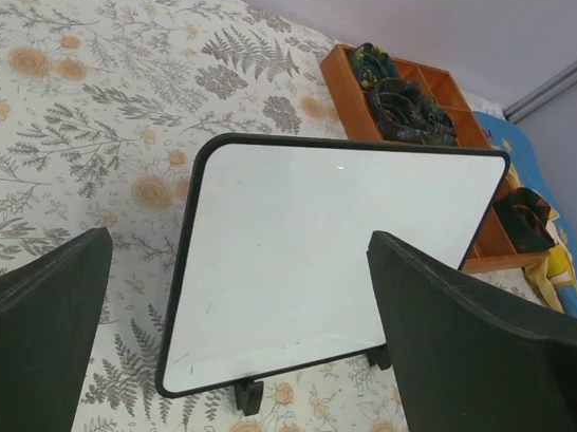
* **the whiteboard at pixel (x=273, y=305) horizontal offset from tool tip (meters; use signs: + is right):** 0.021
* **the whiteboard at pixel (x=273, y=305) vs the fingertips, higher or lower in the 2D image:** lower
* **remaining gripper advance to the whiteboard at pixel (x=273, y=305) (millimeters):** 67
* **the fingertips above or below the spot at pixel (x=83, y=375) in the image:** above
